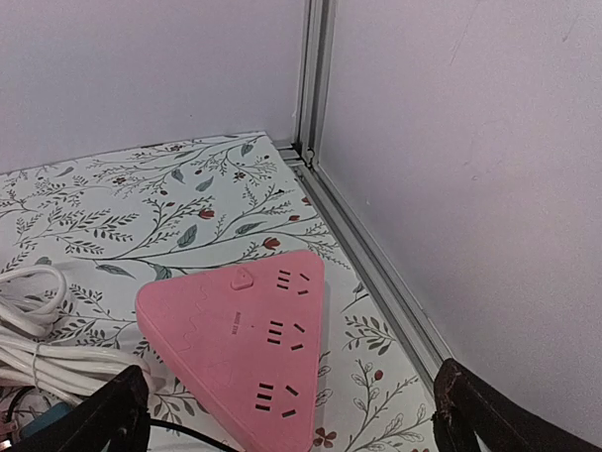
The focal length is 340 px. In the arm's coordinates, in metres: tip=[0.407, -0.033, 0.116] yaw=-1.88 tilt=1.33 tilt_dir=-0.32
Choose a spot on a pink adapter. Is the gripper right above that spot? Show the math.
Pink adapter: pixel (236, 330)
Going straight down, the gripper lands at: (281, 441)
Error right in the image ≈ -0.026 m
Error up in the image ≈ 0.062 m
Image right, in the arm's axes = (cos(yaw), sin(yaw)) = (cos(-1.88), sin(-1.88)) = (-0.304, -0.953)
Image up, in the arm's axes = (-sin(yaw), cos(yaw)) = (0.953, -0.304)
Move = error right · image right + error up · image up = -0.026 · (-0.304, -0.953) + 0.062 · (0.953, -0.304) = (0.067, 0.006) m
Goal = tip + move = (0.407, -0.033) + (0.067, 0.006) = (0.474, -0.027) m
Distance to move = √(0.067² + 0.006²) = 0.067 m
Lined up (within 0.02 m)? 0.067 ≥ 0.02, so no
